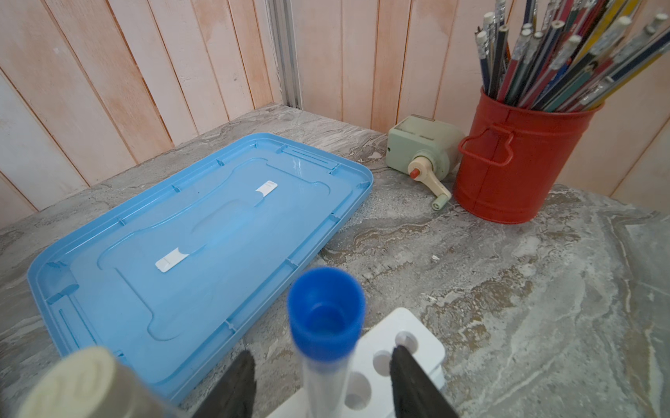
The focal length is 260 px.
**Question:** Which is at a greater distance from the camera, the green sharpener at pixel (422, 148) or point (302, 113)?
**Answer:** point (302, 113)

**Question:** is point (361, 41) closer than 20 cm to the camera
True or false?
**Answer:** false

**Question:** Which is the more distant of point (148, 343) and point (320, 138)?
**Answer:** point (320, 138)

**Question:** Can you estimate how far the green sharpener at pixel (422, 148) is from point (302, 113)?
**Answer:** ~30.1 cm

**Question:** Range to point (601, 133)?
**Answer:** ~35.8 cm

